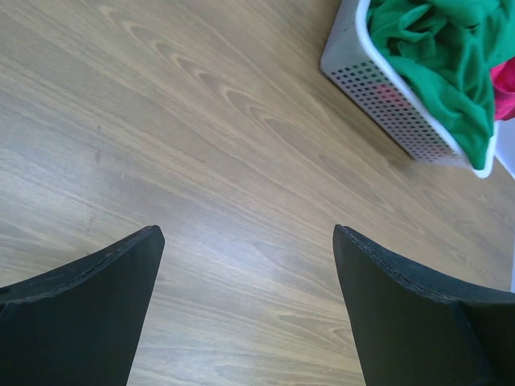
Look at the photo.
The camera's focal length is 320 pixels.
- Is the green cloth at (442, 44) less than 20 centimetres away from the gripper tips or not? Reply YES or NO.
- NO.
